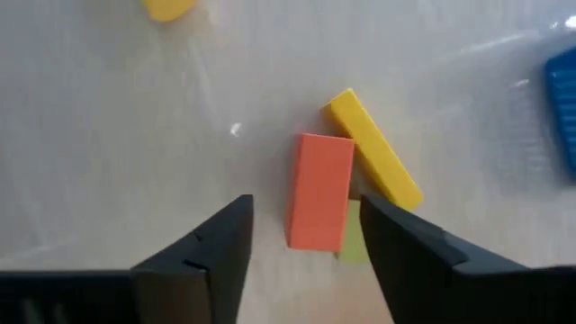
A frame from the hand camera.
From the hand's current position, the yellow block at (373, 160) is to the right.
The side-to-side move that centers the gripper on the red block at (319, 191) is 0.6 centimetres to the right.
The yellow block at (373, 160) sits 16.0 centimetres from the camera.
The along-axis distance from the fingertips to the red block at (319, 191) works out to 4.3 centimetres.
